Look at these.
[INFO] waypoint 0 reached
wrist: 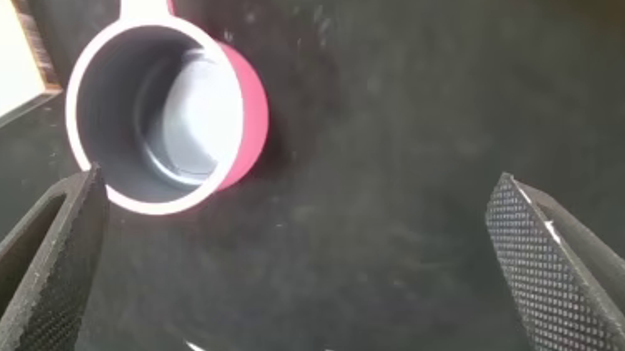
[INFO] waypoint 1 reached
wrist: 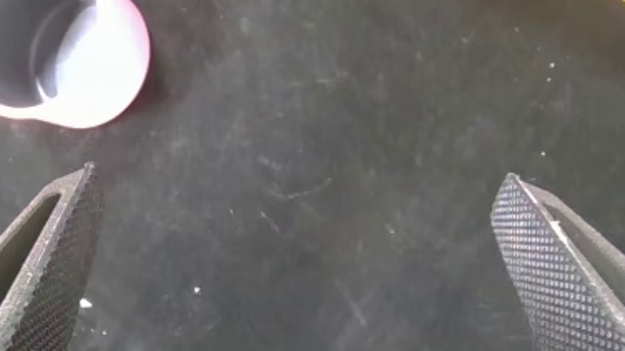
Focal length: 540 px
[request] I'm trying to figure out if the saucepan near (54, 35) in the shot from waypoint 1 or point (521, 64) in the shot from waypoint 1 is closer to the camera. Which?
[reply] Point (521, 64) in the shot from waypoint 1.
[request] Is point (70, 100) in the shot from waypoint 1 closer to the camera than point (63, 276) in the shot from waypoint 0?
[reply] Nope.
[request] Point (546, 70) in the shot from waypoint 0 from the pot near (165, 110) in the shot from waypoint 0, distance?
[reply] 0.189 metres.
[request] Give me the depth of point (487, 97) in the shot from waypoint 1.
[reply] 0.266 metres.
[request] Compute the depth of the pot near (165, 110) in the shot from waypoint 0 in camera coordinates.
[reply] 0.295 metres.
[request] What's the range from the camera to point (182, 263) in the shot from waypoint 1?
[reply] 0.286 metres.
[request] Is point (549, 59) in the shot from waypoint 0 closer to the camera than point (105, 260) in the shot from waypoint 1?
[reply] Yep.
